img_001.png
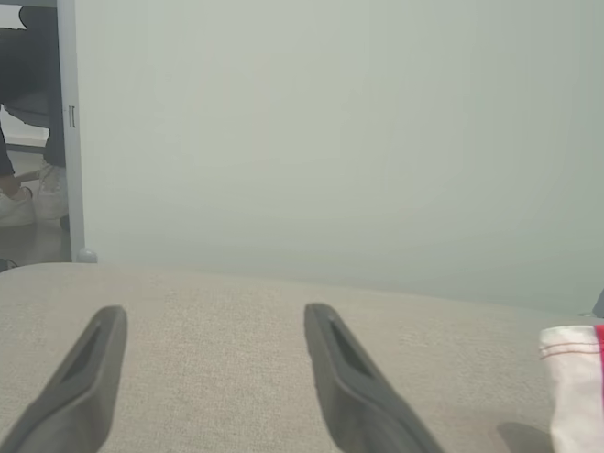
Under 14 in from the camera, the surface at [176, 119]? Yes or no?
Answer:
No.
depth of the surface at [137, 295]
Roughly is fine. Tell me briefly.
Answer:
Roughly 17 in.
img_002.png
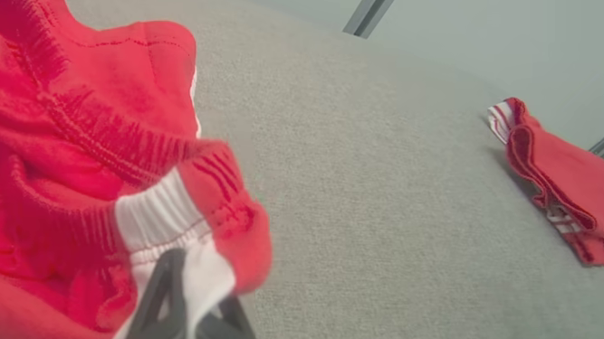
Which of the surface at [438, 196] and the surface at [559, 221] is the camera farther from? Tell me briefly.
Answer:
My answer is the surface at [559, 221].
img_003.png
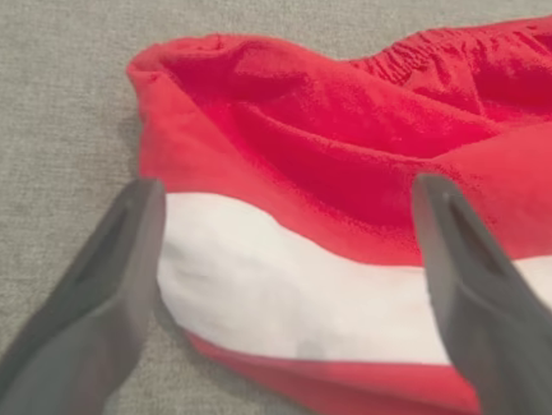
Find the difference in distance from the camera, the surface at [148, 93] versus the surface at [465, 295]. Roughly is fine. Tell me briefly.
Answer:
The gap is 4 in.
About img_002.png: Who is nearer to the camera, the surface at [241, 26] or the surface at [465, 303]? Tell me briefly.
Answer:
The nearer one is the surface at [465, 303].
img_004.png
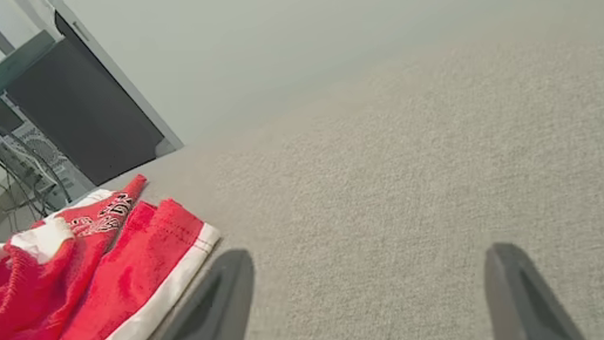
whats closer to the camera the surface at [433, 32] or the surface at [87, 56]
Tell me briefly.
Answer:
Looks like the surface at [433, 32].
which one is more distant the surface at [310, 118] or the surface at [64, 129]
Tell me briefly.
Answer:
The surface at [64, 129].
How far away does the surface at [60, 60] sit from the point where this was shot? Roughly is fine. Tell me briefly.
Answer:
It's about 72 in away.
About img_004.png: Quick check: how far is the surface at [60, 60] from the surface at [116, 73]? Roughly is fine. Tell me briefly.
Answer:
About 36 in.
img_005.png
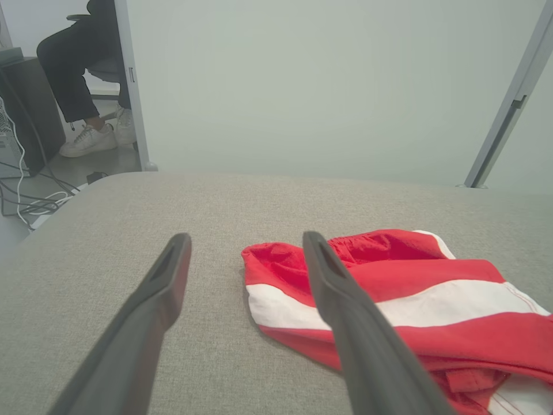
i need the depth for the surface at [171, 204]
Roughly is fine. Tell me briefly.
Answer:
I'd say 16 in.
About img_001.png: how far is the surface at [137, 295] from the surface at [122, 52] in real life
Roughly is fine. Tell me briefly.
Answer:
approx 19 in
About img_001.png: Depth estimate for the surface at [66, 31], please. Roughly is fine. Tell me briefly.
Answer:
I'd estimate 28 in.
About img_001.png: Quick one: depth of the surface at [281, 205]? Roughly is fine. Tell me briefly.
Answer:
The camera is 32 in from the surface at [281, 205].
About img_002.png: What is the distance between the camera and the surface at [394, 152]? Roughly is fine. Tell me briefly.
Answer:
It's about 15 in away.
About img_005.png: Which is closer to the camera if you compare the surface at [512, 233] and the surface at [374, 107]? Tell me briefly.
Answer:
The closer one is the surface at [512, 233].
